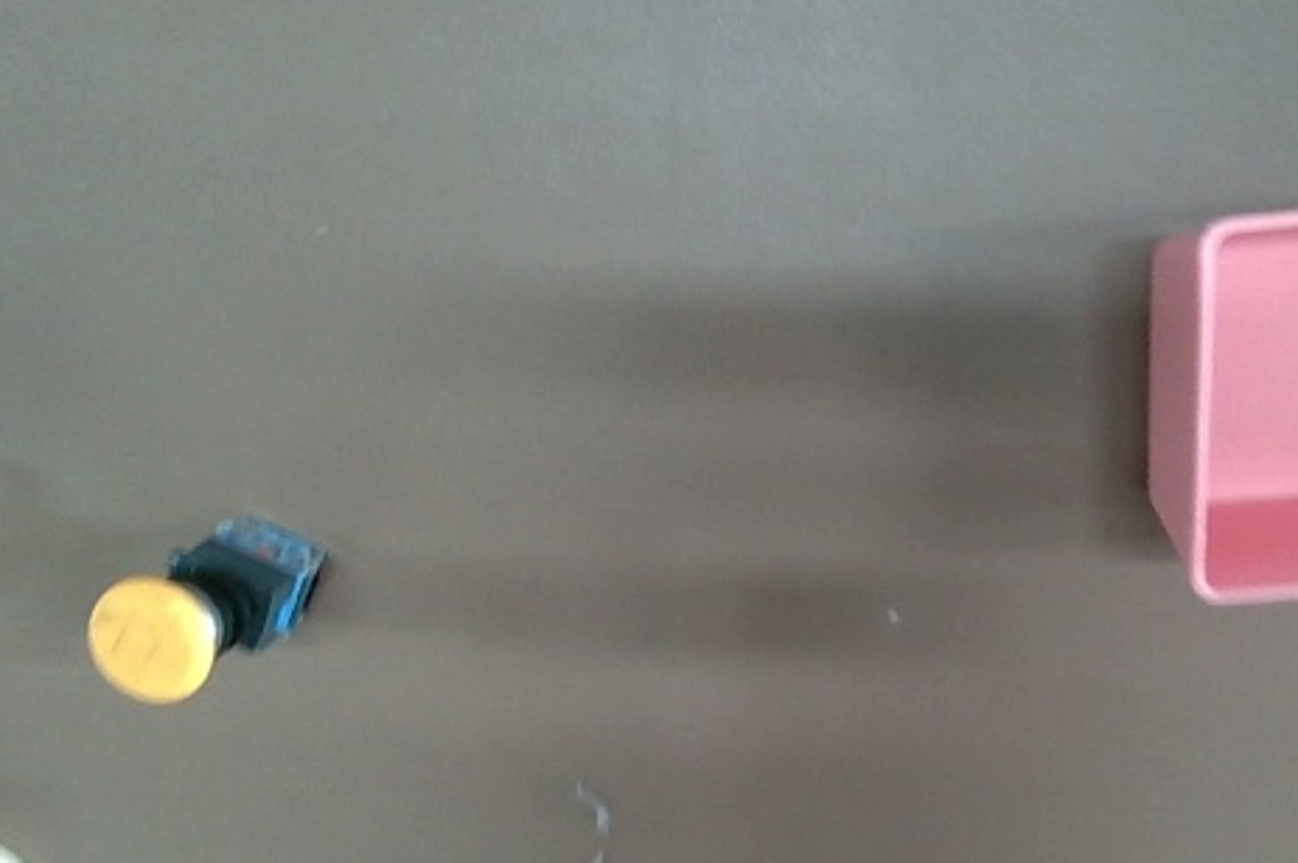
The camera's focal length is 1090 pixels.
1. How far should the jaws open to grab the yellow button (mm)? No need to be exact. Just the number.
40
